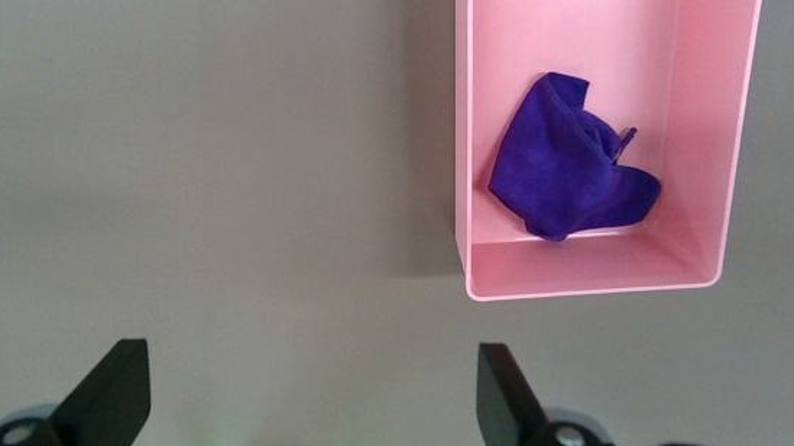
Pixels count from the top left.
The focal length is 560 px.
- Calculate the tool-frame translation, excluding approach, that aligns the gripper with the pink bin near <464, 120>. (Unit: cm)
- Right: 11.2 cm, up: 4.7 cm
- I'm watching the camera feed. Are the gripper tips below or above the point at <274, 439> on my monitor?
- Above
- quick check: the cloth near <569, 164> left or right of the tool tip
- Right
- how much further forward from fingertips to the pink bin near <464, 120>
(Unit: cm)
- Approx. 35.0 cm
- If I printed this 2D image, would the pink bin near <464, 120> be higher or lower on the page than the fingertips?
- Higher
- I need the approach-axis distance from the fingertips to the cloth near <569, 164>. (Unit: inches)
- Approx. 15.3 in
